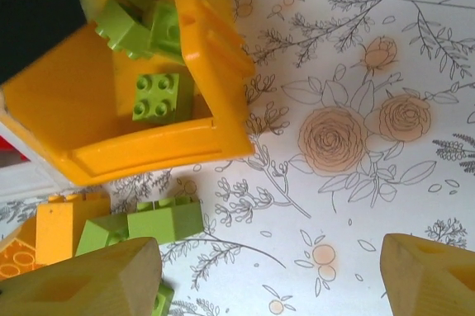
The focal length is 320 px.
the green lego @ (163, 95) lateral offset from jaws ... Left: 0.064 m.
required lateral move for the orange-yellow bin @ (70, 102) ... Left.
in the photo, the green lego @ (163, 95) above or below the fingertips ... Above.
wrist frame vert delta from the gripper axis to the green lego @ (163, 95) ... Up: 0.005 m.
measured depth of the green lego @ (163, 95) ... 0.200 m.
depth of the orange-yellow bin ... 0.197 m.
